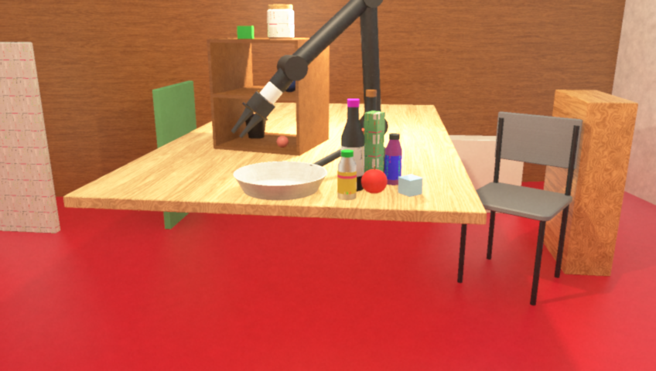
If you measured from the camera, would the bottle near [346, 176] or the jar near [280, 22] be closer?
Closer: the bottle
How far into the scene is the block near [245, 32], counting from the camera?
Around 1.79 m.
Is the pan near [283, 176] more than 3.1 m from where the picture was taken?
no
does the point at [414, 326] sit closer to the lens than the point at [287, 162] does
no
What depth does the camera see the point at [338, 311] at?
I'd say 2.52 m.
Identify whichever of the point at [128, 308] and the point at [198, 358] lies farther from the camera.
The point at [128, 308].
